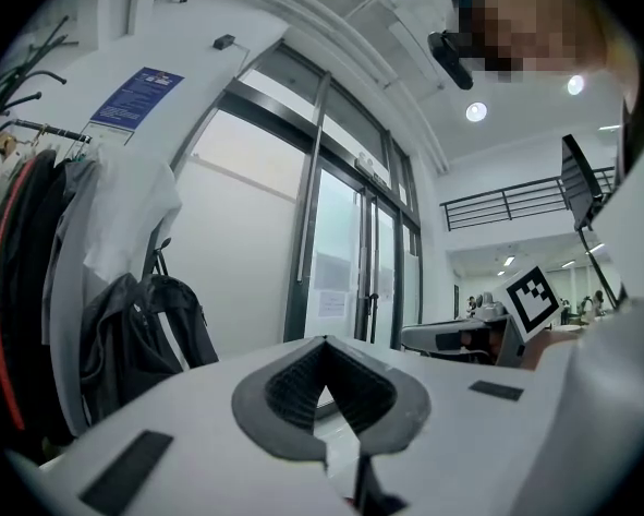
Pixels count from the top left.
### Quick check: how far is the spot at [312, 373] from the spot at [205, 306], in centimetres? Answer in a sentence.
The actual distance between the spot at [312, 373] and the spot at [205, 306] is close to 99.1 centimetres.

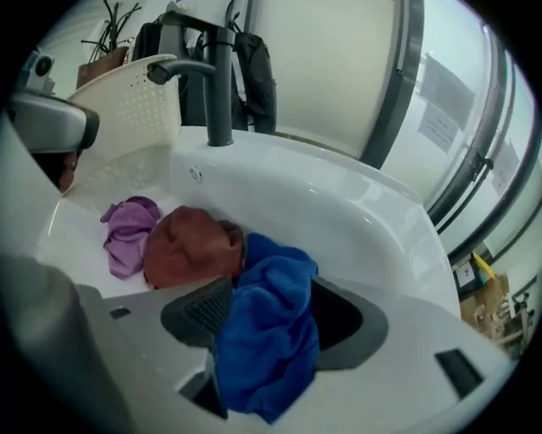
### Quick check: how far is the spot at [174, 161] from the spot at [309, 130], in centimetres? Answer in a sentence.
The actual distance between the spot at [174, 161] and the spot at [309, 130] is close to 90.6 centimetres.

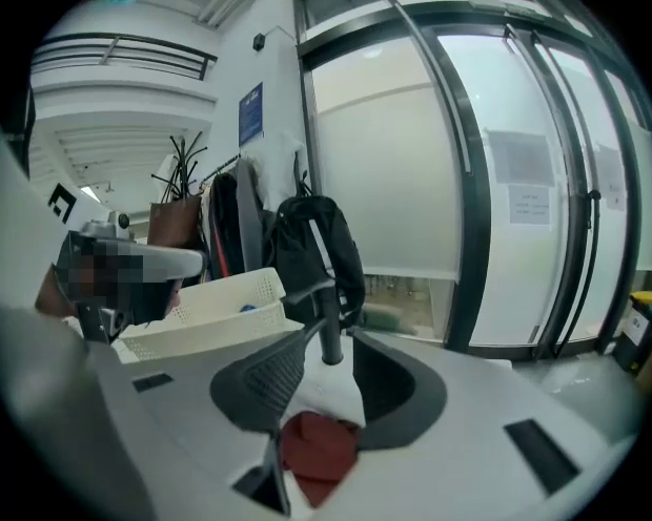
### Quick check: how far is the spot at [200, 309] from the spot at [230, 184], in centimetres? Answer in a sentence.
The actual distance between the spot at [200, 309] and the spot at [230, 184] is close to 57.2 centimetres.

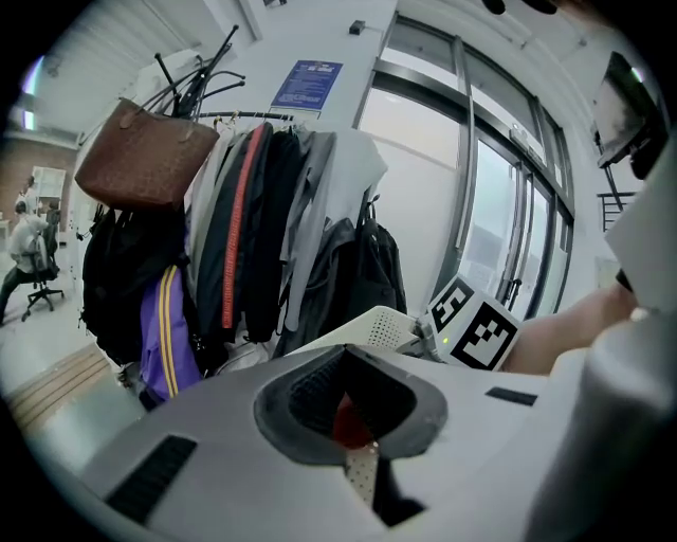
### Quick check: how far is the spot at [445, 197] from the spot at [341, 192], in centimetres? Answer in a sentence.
The actual distance between the spot at [445, 197] and the spot at [341, 192] is close to 97.3 centimetres.

